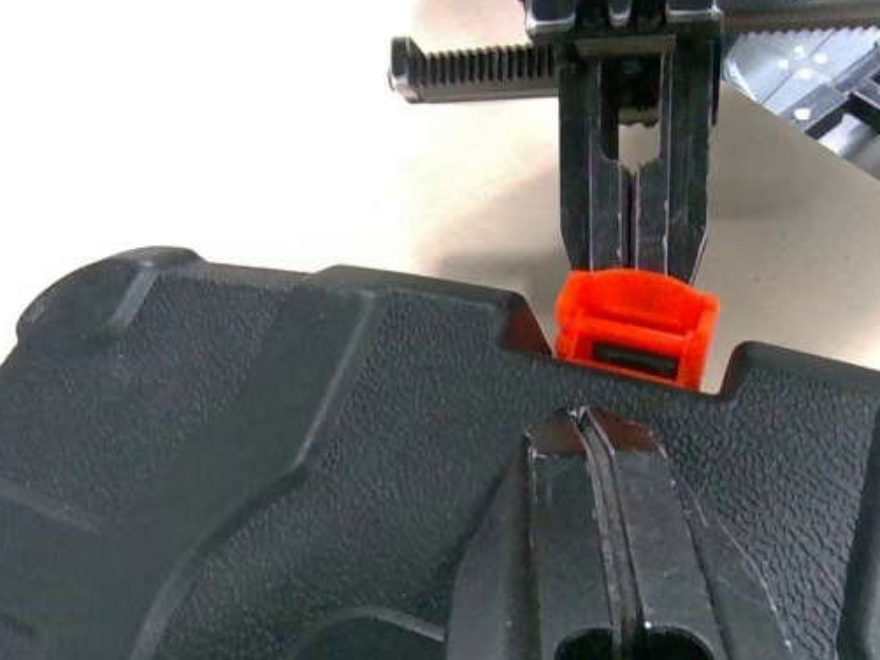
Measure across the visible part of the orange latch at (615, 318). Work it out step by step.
Real size ≈ 2.8 cm
Edge pixels: (555, 305), (711, 339)
Size in the image = √((711 - 555)² + (339 - 305)²) = 160 px
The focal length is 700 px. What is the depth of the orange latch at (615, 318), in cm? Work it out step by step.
Distance from the camera = focal length × real size / size in the image = 700 × 2.8 / 160 = 12.2 cm
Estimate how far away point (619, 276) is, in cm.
12.5
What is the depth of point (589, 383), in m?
0.105
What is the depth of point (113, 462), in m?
0.115
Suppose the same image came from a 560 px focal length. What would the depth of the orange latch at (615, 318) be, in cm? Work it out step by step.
Distance from the camera = focal length × real size / size in the image = 560 × 2.8 / 160 = 9.8 cm
